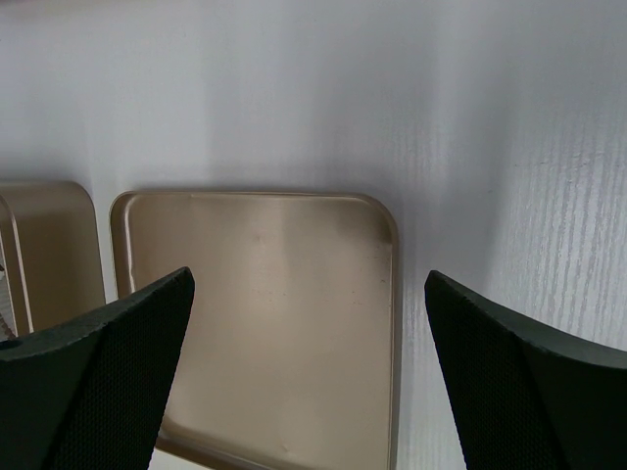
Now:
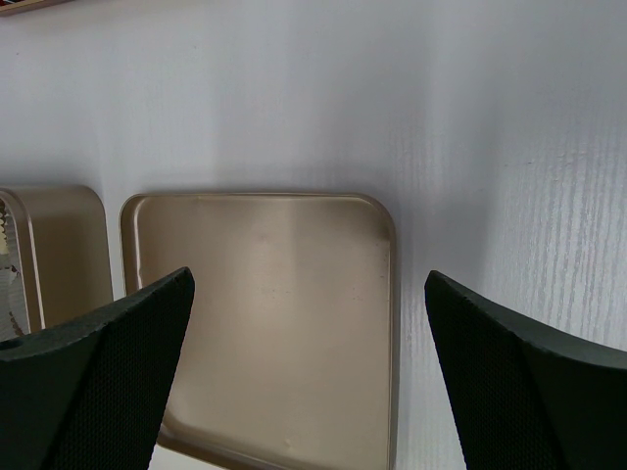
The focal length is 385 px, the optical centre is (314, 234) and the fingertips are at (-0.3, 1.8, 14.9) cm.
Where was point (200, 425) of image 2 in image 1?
[196, 427]
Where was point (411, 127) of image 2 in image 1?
[415, 124]
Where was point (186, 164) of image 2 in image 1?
[178, 161]
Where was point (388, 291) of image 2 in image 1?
[389, 296]
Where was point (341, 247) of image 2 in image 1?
[340, 249]
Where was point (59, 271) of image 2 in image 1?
[46, 271]
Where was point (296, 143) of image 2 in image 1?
[293, 140]
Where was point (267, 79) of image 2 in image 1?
[261, 73]
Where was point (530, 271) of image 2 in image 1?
[540, 277]
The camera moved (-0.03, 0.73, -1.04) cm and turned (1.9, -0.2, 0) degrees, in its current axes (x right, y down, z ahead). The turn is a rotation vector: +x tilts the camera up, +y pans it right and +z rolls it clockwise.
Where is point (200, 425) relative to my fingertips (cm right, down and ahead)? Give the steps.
In image 1: (196, 427)
Lens distortion: small
With the camera's turn undone = (196, 427) rotated by (-1.9, 0.2, 0) degrees = (195, 443)
Parallax in y = 443 - 425 = 18 px
Pixels from centre = 443 - 234 = 209 px
Depth = (focal length * move down - pixels from centre * move ahead) / parallax = (385 * 0.73 - 209 * (-1.04)) / 18 = (281.05 - (-217.36)) / 18 = 498.41 / 18 = 27.7 cm
Right of the camera ≈ -8.3 cm
Down from the camera ≈ 13.9 cm
From the fingertips = (right, down, depth) - fingertips = (-8.3, 13.9, 27.7) - (-0.3, 1.8, 14.9) = (-8.0, 12.1, 12.8) cm
Between the fingers? no
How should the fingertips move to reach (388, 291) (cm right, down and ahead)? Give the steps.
In image 1: (389, 296)
Lens distortion: small
With the camera's turn undone = (389, 296) rotated by (-1.9, 0.2, 0) degrees = (391, 309)
Parallax in y = 309 - 291 = 18 px
Pixels from centre = 309 - 234 = 75 px
Depth = (focal length * move down - pixels from centre * move ahead) / parallax = (385 * 0.73 - 75 * (-1.04)) / 18 = (281.05 - (-78)) / 18 = 359.05 / 18 = 19.9 cm
Right of the camera = (x - centre x) * depth / focal length = (388 - 314) * 19.9 / 385 = 3.8 cm
Down from the camera = (y - centre y) * depth / focal length = (291 - 234) * 19.9 / 385 = 2.9 cm
From the fingertips = (right, down, depth) - fingertips = (3.8, 2.9, 19.9) - (-0.3, 1.8, 14.9) = (4.1, 1.1, 5.0) cm
Between the fingers? no
